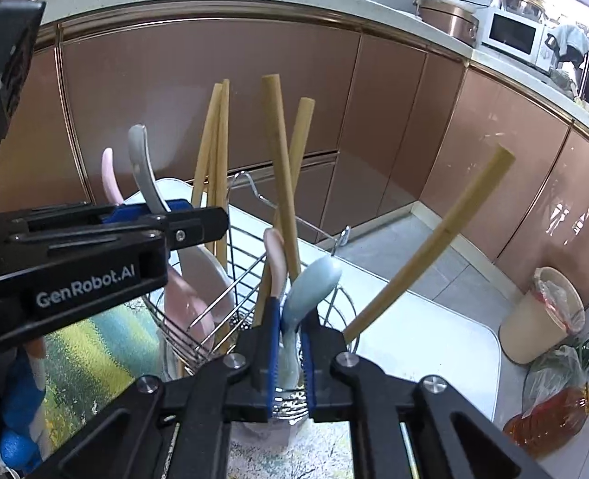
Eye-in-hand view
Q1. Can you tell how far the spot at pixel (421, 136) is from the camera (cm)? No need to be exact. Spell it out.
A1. eighty-seven centimetres

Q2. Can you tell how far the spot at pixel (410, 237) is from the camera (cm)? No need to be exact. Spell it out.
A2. one hundred fifteen centimetres

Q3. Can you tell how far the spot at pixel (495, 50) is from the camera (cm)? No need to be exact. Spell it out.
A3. ninety-four centimetres

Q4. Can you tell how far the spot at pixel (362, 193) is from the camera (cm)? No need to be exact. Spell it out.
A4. eighty-eight centimetres

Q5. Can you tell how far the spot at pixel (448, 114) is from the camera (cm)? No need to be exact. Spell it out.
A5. eighty-nine centimetres

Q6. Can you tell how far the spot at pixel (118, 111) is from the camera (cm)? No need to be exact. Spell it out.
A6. thirty-four centimetres

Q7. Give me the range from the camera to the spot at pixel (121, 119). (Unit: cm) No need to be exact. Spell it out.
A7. thirty-five centimetres

